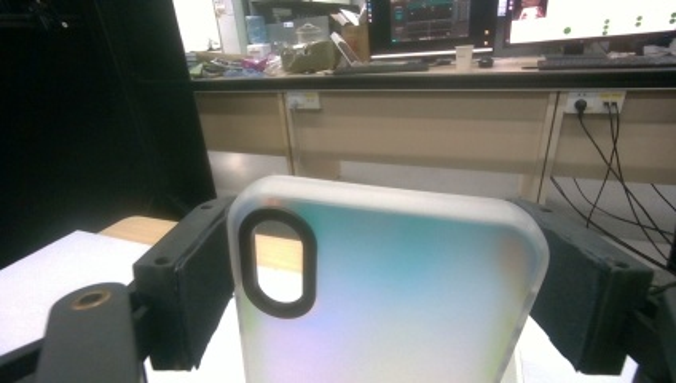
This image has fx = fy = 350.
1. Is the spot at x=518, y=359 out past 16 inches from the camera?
no
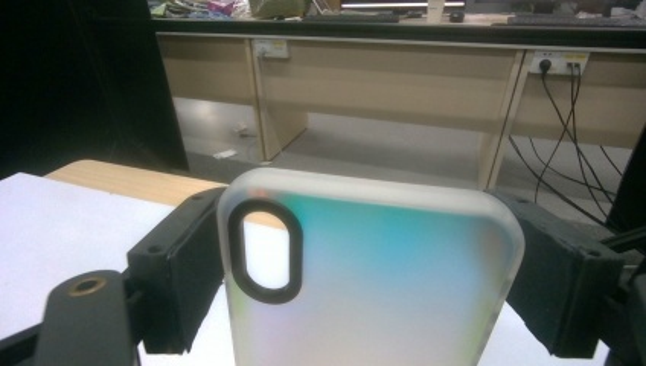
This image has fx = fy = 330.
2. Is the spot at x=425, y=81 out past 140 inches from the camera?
no
